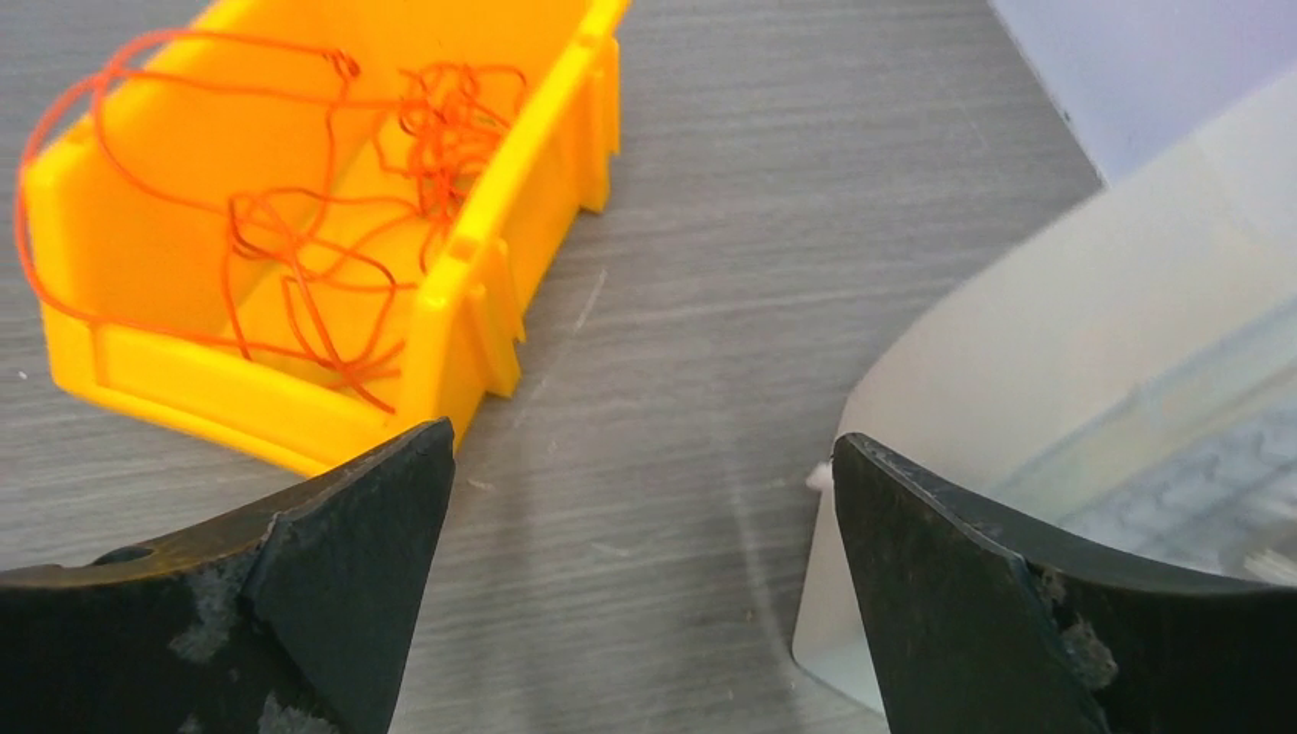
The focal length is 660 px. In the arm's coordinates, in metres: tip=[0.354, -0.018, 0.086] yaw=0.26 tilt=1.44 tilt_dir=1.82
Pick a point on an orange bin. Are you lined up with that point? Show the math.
Orange bin: pixel (127, 251)
Going straight down, the gripper lands at: (634, 541)
Error right in the picture ≈ -0.156 m
Error up in the picture ≈ 0.070 m
Picture right, in the arm's axes = (cos(yaw), sin(yaw)) = (cos(0.26), sin(0.26)) = (0.966, 0.257)
Picture up, in the arm's axes = (-sin(yaw), cos(yaw)) = (-0.257, 0.966)
Move = error right × picture right + error up × picture up = -0.156 × (0.966, 0.257) + 0.070 × (-0.257, 0.966) = (-0.169, 0.028) m
New position = tip + move = (0.354, -0.018) + (-0.169, 0.028) = (0.185, 0.010) m
Distance to move = √((-0.169)² + 0.028²) = 0.171 m
Lined up (within 0.02 m)? 0.171 ≥ 0.02, so no
